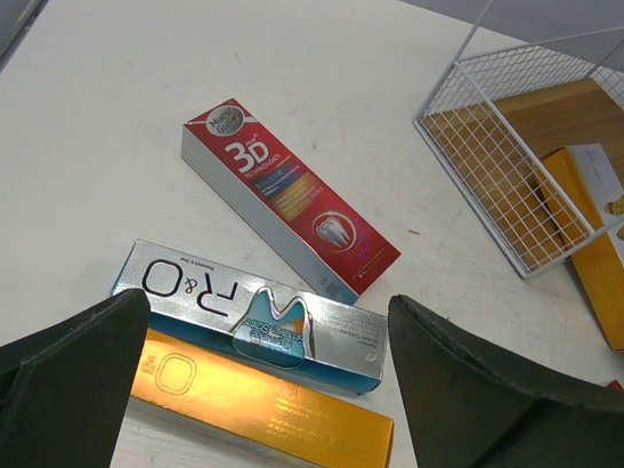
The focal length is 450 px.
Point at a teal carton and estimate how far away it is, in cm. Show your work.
Position in the image: (193, 298)
Edges: (119, 276), (384, 359)
Size in pixels = sqrt((384 - 119)**2 + (359 - 276)**2) = 278 px
Real size ~ 18.3 cm
Depth = focal length * real size / size in pixels = 450 * 18.3 / 278 = 29.6 cm
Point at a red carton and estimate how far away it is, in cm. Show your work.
Position in the image: (290, 195)
Edges: (196, 117), (371, 284)
Size in pixels = sqrt((371 - 196)**2 + (284 - 117)**2) = 242 px
Real size ~ 19.1 cm
Depth = focal length * real size / size in pixels = 450 * 19.1 / 242 = 35.5 cm
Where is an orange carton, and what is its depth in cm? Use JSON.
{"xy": [261, 412], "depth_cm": 26.1}
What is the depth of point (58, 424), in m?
0.09
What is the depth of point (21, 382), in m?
0.08
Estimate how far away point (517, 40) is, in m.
0.60
